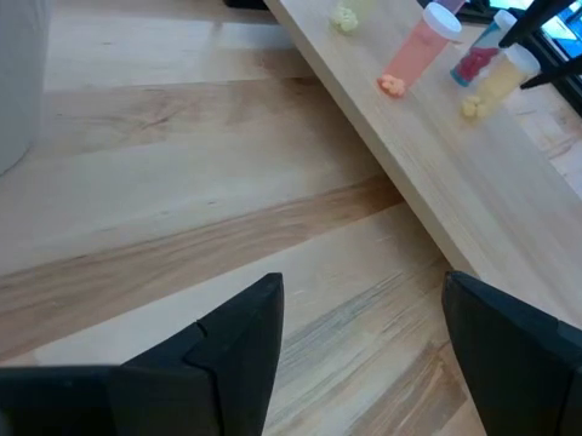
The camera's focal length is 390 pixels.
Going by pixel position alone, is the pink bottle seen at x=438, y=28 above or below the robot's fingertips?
above
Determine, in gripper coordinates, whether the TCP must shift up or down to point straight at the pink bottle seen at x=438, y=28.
up
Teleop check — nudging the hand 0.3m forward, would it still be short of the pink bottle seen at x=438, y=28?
no
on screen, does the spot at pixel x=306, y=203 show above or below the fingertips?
above
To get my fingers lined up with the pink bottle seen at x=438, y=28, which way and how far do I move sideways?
right 0.059m
